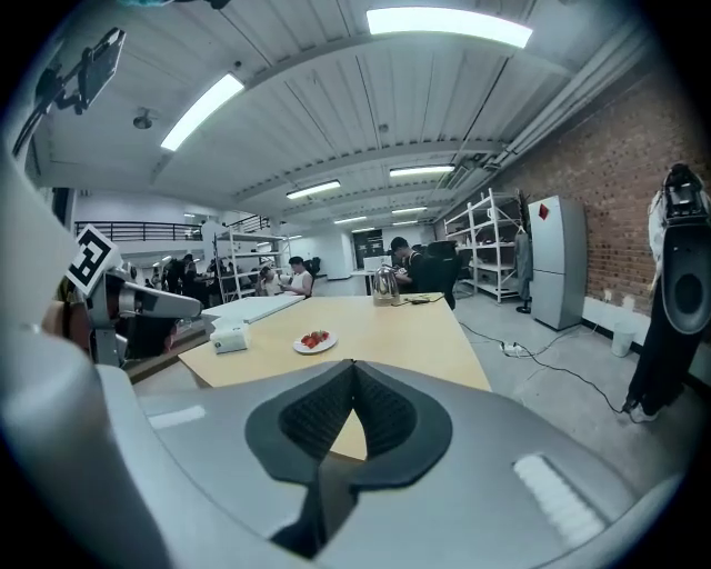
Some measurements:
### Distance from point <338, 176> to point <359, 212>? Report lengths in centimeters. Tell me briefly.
About 182 centimetres apart.

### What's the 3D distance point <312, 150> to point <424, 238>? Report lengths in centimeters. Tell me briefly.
Roughly 390 centimetres.

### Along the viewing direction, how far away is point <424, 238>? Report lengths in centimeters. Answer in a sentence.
The depth is 485 centimetres.

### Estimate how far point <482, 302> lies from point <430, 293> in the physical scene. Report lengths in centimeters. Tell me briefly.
Around 246 centimetres.

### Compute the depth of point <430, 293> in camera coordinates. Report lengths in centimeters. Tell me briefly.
101 centimetres from the camera.

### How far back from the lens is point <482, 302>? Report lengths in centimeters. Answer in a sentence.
I'd estimate 262 centimetres.

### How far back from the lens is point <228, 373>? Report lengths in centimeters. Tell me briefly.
Roughly 38 centimetres.

